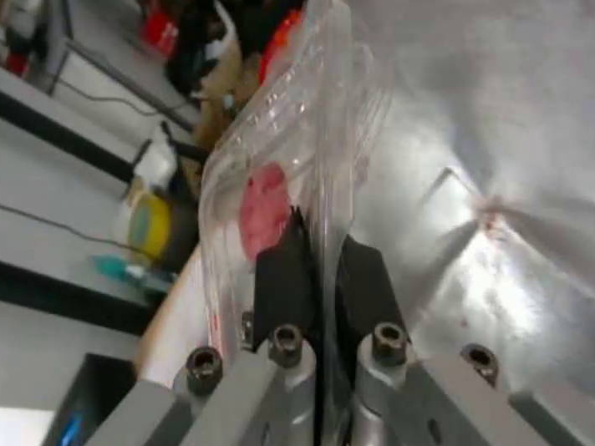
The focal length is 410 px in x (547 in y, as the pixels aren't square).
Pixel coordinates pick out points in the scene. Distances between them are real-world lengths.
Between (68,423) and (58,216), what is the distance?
56.4cm

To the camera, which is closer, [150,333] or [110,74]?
[150,333]

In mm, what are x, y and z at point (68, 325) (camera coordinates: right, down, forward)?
(-522, 175, 893)

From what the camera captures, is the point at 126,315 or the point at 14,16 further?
the point at 14,16

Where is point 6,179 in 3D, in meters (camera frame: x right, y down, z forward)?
(-0.776, -0.088, 1.039)

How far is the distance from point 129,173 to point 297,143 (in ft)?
4.476

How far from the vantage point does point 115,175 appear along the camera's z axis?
1.344 meters

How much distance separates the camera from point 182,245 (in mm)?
993

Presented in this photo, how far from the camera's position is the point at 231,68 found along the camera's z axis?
6.342ft

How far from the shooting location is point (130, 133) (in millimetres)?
1674

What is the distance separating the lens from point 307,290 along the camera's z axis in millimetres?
110

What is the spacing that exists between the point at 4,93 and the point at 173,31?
1409 mm

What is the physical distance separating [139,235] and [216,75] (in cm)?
105.6

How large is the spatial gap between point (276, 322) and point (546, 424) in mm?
57

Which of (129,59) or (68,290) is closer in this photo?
(68,290)

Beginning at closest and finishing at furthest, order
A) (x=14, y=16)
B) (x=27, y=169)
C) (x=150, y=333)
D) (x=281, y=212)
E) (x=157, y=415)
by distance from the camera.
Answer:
(x=157, y=415), (x=281, y=212), (x=150, y=333), (x=27, y=169), (x=14, y=16)

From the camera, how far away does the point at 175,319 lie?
719 millimetres

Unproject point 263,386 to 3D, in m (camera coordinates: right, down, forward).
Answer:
(-0.007, 0.024, 0.077)

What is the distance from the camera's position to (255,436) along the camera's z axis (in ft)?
0.238

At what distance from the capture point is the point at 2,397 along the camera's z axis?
703 mm

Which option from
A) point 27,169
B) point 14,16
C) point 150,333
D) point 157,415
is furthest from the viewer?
point 14,16

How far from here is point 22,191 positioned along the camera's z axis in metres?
1.061

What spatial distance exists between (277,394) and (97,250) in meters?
1.153
